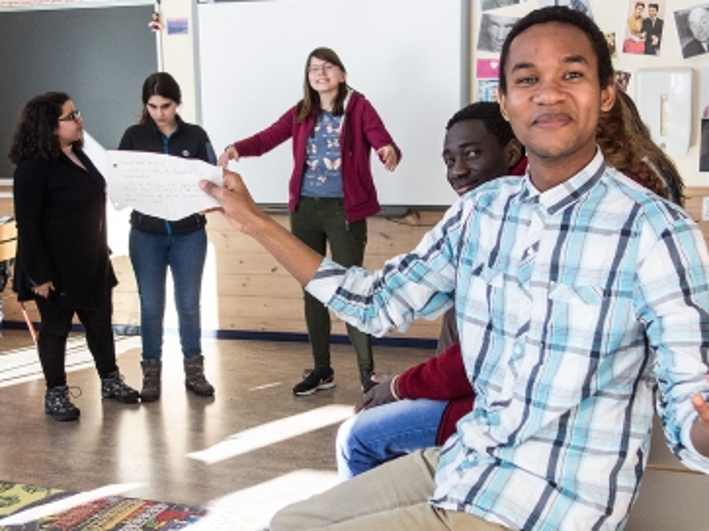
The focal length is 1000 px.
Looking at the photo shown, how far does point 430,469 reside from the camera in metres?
1.65

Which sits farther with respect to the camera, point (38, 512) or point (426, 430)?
point (38, 512)

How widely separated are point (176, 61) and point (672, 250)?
4411 millimetres

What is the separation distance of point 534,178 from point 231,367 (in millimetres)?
3670

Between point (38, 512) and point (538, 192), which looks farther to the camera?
point (38, 512)

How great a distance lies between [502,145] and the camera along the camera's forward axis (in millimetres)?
2416

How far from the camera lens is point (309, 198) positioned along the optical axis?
4.52m

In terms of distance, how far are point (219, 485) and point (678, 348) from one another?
7.76ft

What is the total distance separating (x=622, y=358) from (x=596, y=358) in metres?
0.04

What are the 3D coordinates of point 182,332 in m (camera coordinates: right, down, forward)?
(-0.78, 0.30, 4.53)

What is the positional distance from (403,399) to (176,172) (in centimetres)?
71

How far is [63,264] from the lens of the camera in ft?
13.3

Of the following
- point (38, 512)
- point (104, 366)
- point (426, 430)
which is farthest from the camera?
point (104, 366)

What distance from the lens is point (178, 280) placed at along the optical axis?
4430 millimetres

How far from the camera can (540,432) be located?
1.43m

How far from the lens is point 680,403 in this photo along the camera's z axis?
1.30 meters

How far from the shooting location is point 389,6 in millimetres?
4976

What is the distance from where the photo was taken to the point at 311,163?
451cm

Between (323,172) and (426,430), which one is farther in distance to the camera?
(323,172)

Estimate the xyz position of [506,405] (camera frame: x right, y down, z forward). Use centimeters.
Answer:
(22, 21, 147)

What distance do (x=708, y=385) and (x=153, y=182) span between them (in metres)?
1.10

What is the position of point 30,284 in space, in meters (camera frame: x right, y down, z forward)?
(-1.30, 0.07, 4.04)

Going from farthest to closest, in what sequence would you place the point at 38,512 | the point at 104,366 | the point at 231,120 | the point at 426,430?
the point at 231,120 → the point at 104,366 → the point at 38,512 → the point at 426,430
